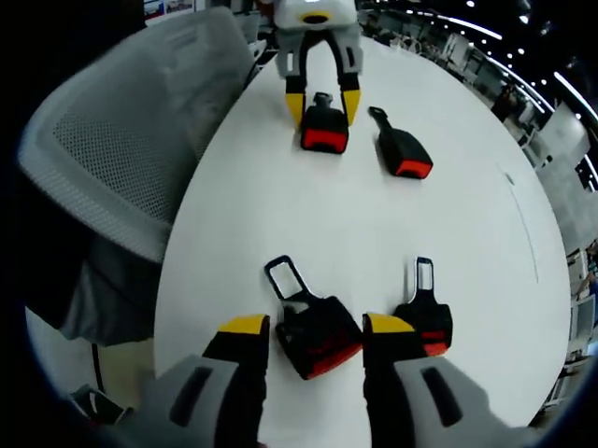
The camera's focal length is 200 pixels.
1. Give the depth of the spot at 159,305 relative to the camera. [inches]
Somewhere near 4.9 in.
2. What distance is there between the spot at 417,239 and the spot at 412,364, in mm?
Straight line: 145 mm.
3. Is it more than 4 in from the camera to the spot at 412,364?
No.
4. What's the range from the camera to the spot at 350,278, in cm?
It's 15.3 cm away.
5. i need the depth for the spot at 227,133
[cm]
The camera is 21.5 cm from the spot at 227,133.
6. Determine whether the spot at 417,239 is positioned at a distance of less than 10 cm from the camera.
No.
